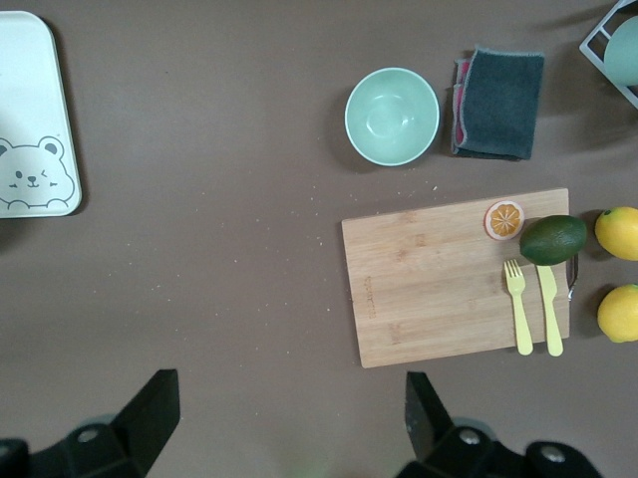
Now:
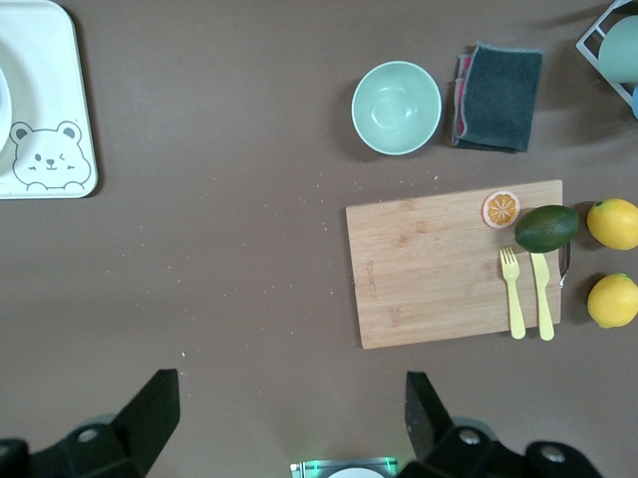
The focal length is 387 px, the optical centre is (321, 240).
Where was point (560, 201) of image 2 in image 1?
[566, 211]
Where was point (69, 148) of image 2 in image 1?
[51, 165]
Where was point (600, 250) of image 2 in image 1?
[609, 261]
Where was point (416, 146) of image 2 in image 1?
[413, 156]
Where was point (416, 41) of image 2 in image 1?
[411, 46]
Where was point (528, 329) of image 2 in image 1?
[536, 344]
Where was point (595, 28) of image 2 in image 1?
[599, 29]
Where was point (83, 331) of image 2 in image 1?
[70, 353]
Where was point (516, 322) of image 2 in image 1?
[523, 337]
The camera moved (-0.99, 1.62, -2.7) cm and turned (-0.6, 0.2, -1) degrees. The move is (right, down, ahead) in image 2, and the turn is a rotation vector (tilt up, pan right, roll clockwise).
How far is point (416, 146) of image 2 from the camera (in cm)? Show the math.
Match in image 1: (413, 156)
Lens distortion: small
With the camera's turn undone = (413, 156) rotated by (0.6, -0.2, 1) degrees = (413, 153)
Shift in y = 153 - 146 = 7 px, too small to triangulate
Depth by eye ~ 52.8 cm
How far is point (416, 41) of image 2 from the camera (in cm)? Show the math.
Match in image 1: (411, 46)
Lens distortion: small
With the camera's turn undone = (411, 46) rotated by (0.6, -0.2, 1) degrees = (413, 43)
Shift in x = 413 - 416 = -3 px, too small to triangulate
Depth by eye ~ 54.5 cm
